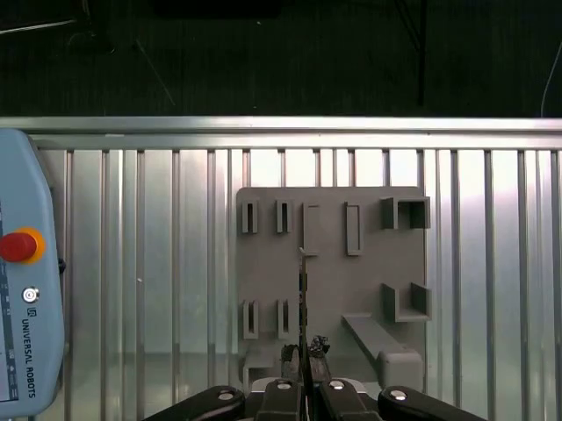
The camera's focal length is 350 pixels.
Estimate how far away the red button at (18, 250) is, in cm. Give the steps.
True span ≈ 2.8 cm
Edges: (18, 232), (18, 261)
Span in the image = 261 - 232 = 29 px
Distance = focal length * true span / span in the image = 350 * 2.8 / 29 = 33.8 cm
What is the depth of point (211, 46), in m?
1.209
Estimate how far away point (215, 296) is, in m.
0.387
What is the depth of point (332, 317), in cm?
38.4
